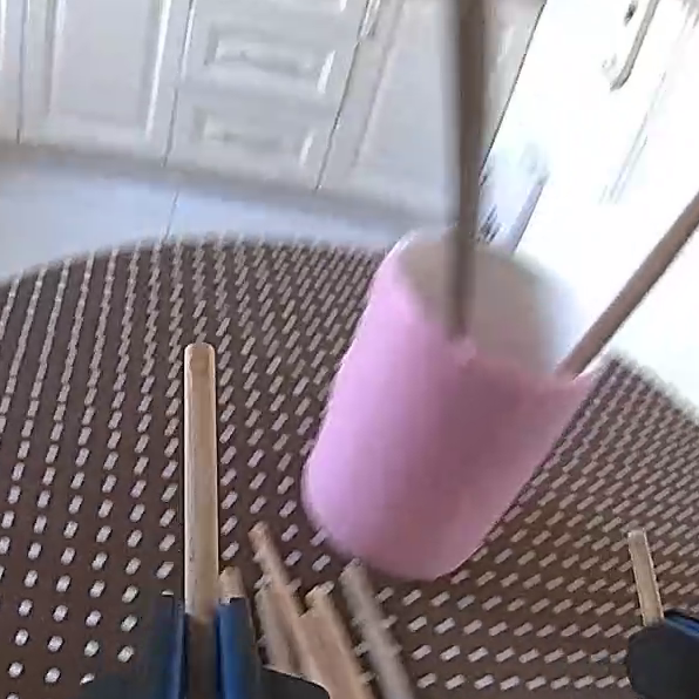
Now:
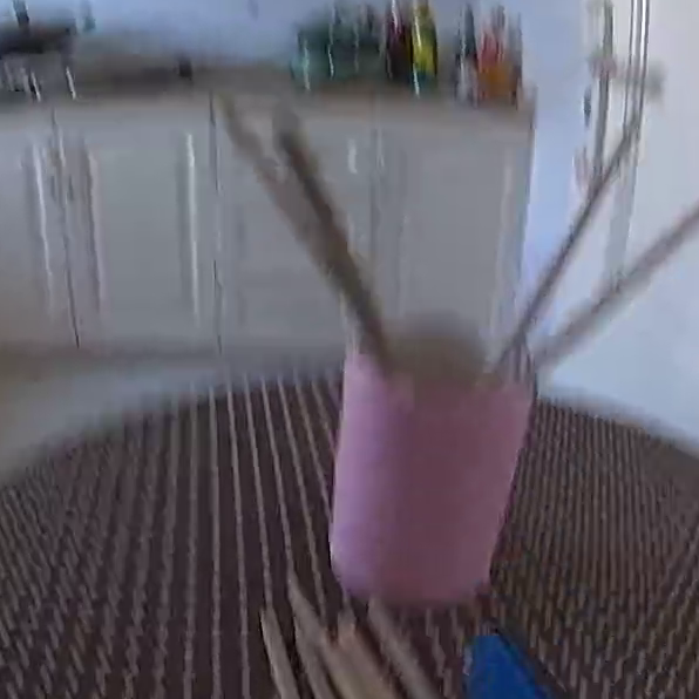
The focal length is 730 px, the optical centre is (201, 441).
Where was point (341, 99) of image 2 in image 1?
out of view
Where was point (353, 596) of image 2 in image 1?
[329, 547]
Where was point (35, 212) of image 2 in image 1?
out of view
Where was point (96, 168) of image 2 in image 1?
out of view
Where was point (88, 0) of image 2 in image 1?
out of view
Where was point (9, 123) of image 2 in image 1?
out of view
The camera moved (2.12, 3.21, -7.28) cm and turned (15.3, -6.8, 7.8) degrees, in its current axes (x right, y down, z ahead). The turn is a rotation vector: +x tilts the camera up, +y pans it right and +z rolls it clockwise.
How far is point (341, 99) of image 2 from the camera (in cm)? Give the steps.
Match in image 1: out of view, so can't triangulate
Depth ≈ 159.9 cm
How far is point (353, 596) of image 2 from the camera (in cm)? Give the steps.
Match in image 1: (329, 547)
Lens distortion: small
Corrected for the turn = (329, 547) rotated by (-15.3, 6.8, -7.8) degrees = (464, 738)
Disparity in y = 738 − 596 = 142 px
Pixels from centre = 738 − 441 = 297 px
Depth = (focal length × move down − pixels from centre × move ahead) ÷ disparity = (730 × 3.21 − 297 × (-7.28)) ÷ 142 = (2343.3 − (-2162.16)) ÷ 142 = 4505.46 ÷ 142 = 31.7 cm
